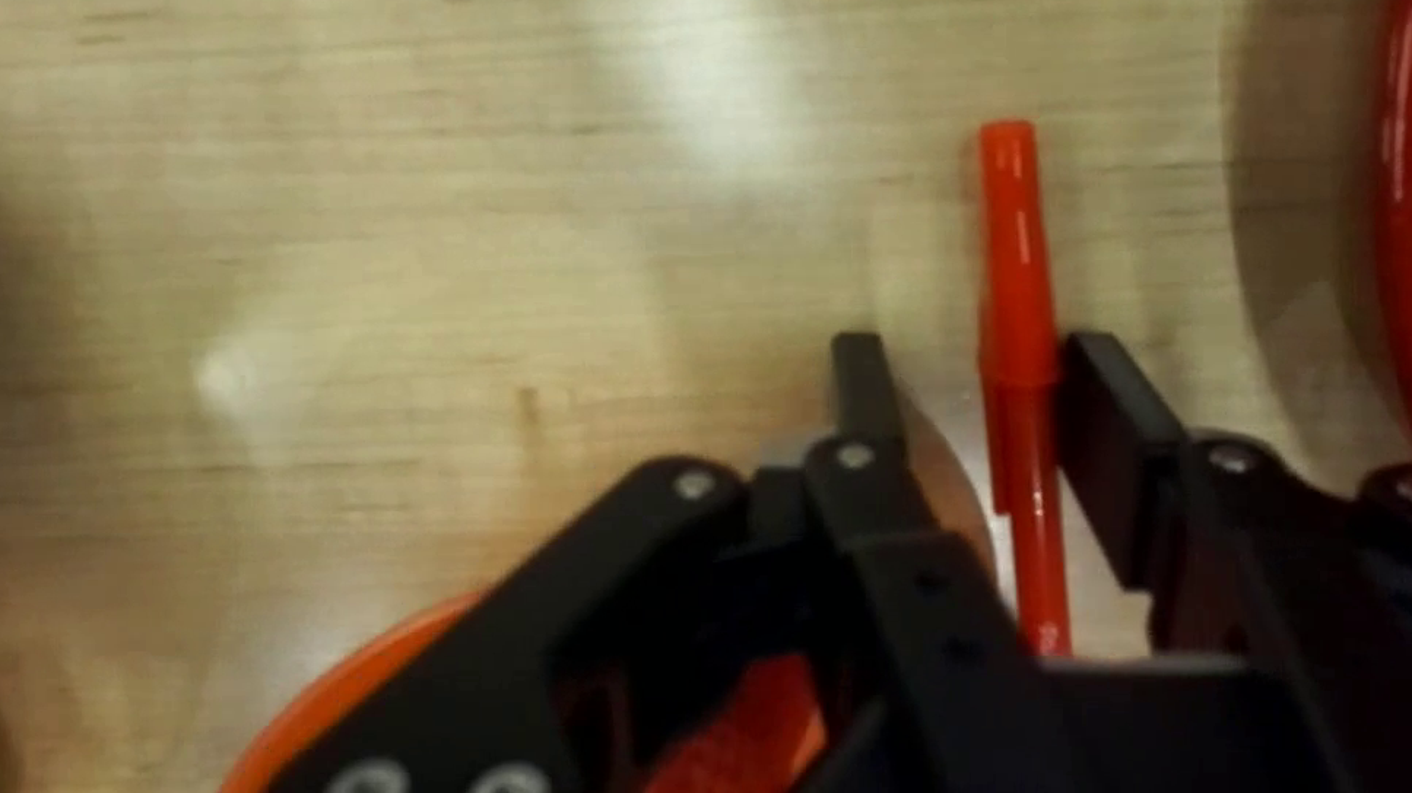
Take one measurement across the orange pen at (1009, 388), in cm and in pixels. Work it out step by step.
True size ≈ 1.1 cm
Edge pixels: (982, 390), (1054, 386)
Apparent size = √((1054 - 982)² + (390 - 386)²) = 72 px
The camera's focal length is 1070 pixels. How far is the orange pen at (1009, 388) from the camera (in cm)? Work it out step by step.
Depth = focal length · true size / apparent size = 1070 · 1.1 / 72 = 16.3 cm
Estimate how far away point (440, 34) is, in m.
0.158
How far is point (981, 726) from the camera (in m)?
0.077
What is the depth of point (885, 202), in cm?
16.0
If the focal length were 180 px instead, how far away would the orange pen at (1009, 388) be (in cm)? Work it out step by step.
Depth = focal length · true size / apparent size = 180 · 1.1 / 72 = 2.8 cm
